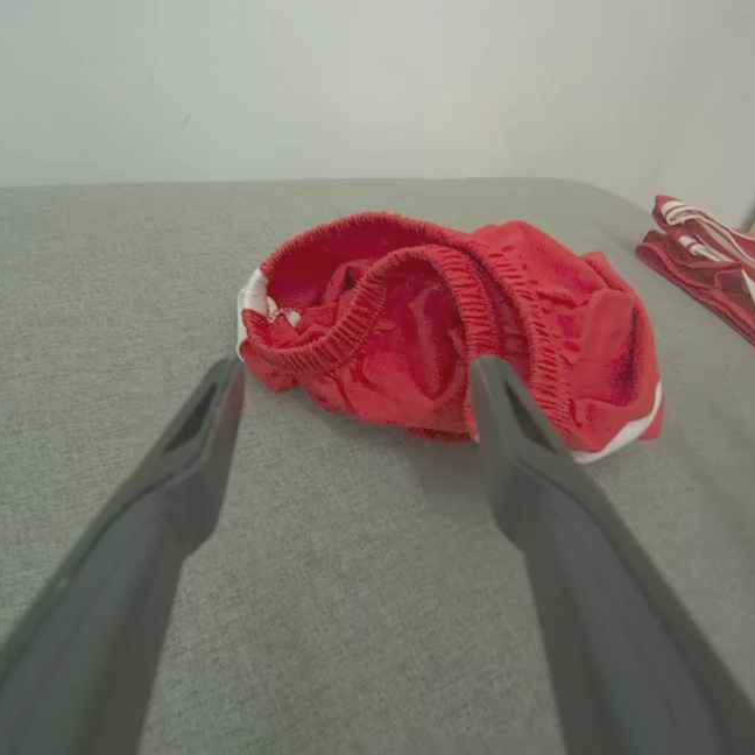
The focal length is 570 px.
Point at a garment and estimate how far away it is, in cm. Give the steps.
Position in the image: (388, 296)
Endpoints: (241, 292), (655, 358)
Size in the image = sqrt((655 - 241)**2 + (358 - 292)**2) = 419 px
Actual size ~ 17.1 cm
Depth = focal length * actual size / size in the image = 570 * 17.1 / 419 = 23.3 cm
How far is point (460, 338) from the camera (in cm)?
21.4
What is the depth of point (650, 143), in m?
0.939
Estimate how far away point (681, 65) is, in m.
0.864
